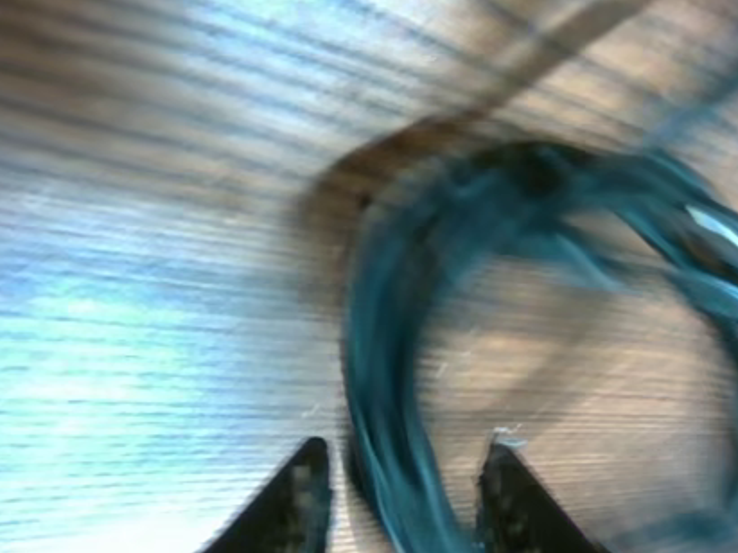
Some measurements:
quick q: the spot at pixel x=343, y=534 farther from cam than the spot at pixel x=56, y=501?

Yes.

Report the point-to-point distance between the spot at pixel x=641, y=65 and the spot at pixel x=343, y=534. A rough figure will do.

It comes to 15 cm.

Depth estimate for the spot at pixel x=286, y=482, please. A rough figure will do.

Somewhere near 8 cm.

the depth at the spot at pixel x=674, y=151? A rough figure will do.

I'd say 16 cm.

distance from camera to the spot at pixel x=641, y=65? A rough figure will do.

I'd say 14 cm.

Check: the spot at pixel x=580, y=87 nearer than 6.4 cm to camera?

No.

